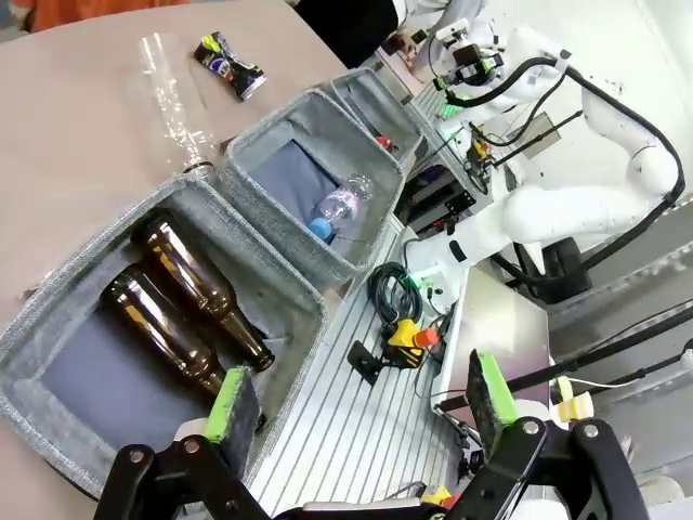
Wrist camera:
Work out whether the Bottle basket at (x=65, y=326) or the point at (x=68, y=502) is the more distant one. The Bottle basket at (x=65, y=326)
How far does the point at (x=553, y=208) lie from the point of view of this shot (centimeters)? About 73.1cm
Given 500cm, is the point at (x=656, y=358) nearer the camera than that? Yep
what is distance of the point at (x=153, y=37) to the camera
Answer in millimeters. About 508mm
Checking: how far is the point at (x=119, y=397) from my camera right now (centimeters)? About 29.8cm
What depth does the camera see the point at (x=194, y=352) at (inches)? About 13.1in
